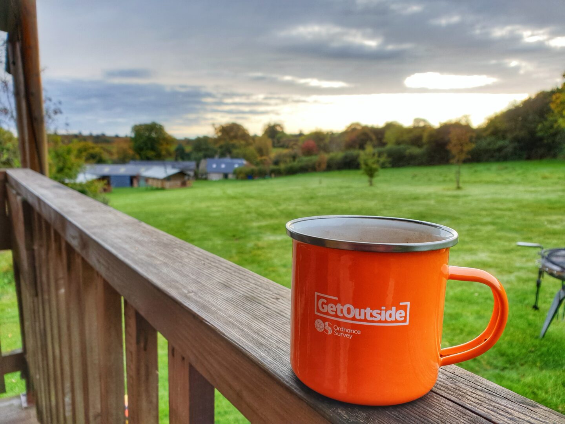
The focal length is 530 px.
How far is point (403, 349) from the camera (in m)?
0.267
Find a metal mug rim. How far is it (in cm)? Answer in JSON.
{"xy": [372, 245], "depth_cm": 26.1}
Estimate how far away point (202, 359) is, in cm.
34.6
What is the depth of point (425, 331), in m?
0.271
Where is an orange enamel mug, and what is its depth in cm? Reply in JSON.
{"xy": [376, 307], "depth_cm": 26.2}
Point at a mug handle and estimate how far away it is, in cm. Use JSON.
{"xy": [493, 324], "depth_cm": 27.6}
